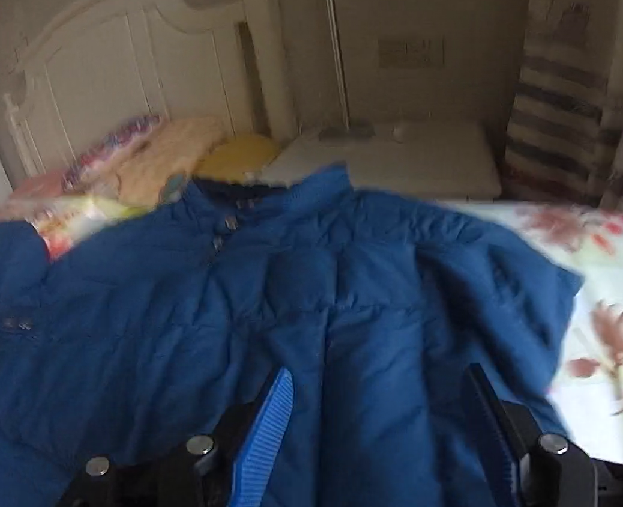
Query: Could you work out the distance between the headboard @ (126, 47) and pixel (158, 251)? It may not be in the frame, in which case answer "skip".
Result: ~1.081 m
